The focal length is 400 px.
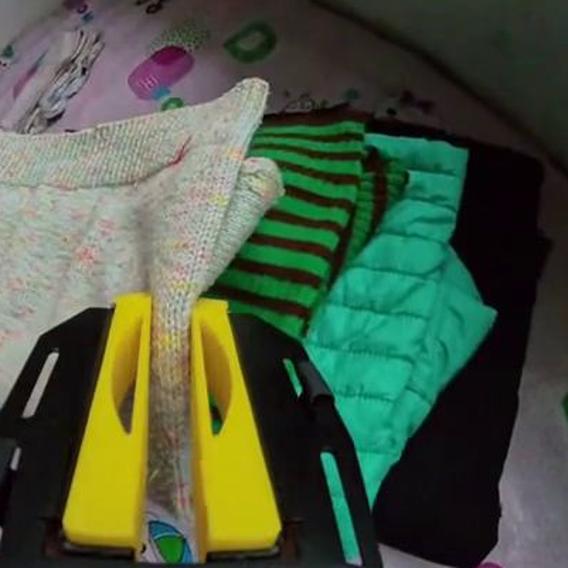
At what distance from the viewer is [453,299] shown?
277 mm

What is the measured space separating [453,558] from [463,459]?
0.255 feet

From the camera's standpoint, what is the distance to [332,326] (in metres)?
0.265

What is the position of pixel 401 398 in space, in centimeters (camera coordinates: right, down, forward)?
(7.7, 7.1, 24.7)

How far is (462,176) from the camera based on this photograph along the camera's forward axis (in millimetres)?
279

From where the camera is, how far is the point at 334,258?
0.253 meters

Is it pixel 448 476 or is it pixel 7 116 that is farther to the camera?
pixel 7 116

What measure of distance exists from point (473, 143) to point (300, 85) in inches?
10.08

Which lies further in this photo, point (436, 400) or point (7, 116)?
point (7, 116)

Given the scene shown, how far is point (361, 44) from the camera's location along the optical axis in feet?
1.707

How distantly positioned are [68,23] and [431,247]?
1042mm

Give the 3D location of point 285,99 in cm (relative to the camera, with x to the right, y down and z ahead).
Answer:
(1.1, -24.9, 51.7)

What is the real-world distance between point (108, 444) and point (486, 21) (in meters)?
0.477

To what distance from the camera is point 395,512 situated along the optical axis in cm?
26.0

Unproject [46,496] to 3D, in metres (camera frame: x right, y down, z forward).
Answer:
(-0.039, 0.037, 0.053)

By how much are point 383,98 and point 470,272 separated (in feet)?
0.922

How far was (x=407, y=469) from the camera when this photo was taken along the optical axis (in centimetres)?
26.8

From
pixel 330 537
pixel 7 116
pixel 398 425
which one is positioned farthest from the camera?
pixel 7 116

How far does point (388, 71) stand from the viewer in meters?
0.494

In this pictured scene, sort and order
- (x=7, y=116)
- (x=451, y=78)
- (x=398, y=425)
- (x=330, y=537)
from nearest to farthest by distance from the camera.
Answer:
(x=330, y=537)
(x=398, y=425)
(x=451, y=78)
(x=7, y=116)

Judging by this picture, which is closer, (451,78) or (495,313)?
(495,313)

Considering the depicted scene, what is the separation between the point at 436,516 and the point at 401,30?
0.542 meters

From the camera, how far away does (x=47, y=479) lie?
0.184 feet
